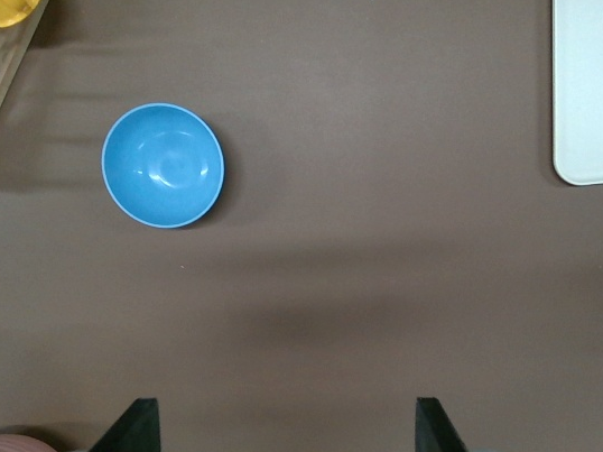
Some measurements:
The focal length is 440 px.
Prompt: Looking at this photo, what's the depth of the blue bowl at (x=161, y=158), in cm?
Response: approx. 51.1 centimeters

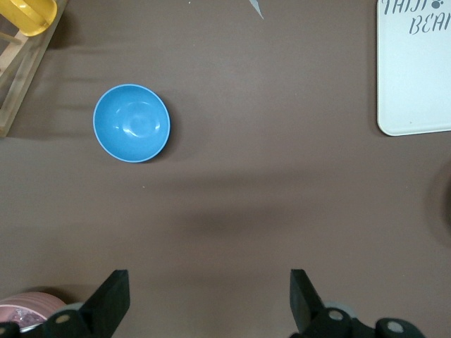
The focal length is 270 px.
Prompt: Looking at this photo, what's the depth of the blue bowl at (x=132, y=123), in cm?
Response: approx. 51.2 centimeters

